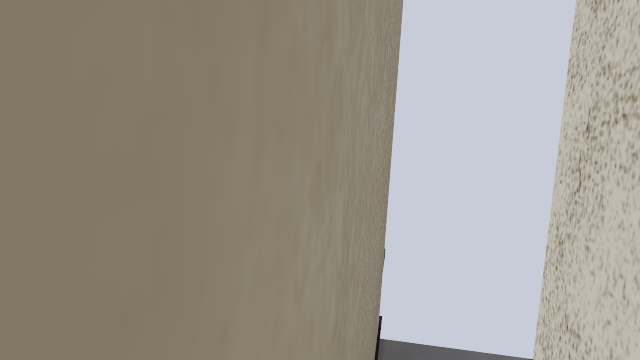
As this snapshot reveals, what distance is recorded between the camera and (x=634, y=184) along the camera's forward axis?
6.526 feet

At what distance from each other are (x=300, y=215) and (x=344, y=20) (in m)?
0.226

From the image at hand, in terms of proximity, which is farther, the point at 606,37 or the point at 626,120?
the point at 606,37

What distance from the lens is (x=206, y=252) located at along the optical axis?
0.159 meters

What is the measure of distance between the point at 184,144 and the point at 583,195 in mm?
2816

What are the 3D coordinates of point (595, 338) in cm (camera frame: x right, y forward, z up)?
(134.7, 224.5, -77.5)

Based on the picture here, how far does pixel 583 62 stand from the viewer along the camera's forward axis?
8.773ft

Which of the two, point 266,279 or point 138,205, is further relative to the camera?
point 266,279

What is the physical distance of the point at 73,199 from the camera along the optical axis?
0.091 metres

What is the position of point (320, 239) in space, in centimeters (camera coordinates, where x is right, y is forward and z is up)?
(0.0, 40.3, -5.2)

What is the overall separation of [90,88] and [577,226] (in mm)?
2907

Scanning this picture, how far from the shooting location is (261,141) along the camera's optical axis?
211mm

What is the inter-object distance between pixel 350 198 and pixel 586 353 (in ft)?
7.572

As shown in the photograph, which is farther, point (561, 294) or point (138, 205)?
point (561, 294)

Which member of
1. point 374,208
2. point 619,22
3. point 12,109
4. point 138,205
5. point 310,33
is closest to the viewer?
point 12,109

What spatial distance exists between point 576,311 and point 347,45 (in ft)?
8.467

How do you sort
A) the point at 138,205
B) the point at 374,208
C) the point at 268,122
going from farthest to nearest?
1. the point at 374,208
2. the point at 268,122
3. the point at 138,205

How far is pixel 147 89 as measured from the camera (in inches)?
4.50

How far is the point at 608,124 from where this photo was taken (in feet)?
7.500

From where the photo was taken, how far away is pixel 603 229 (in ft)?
7.384

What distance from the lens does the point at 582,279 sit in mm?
2451

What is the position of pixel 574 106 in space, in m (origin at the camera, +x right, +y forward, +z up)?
(1.530, 2.761, 0.442)
